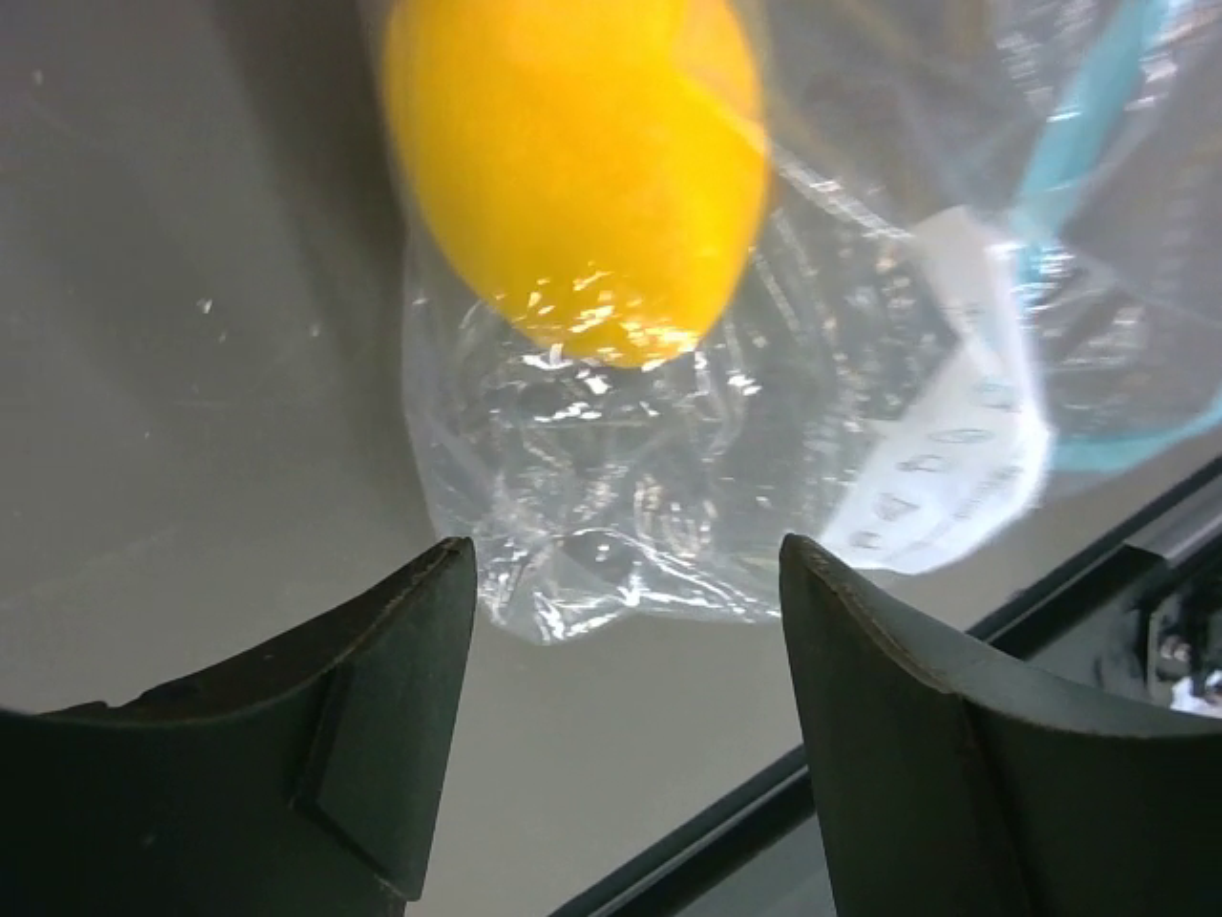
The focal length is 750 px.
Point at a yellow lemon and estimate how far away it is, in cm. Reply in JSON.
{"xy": [583, 144], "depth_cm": 12.0}
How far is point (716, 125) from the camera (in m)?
0.124
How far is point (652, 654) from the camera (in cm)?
23.8
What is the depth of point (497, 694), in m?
0.217
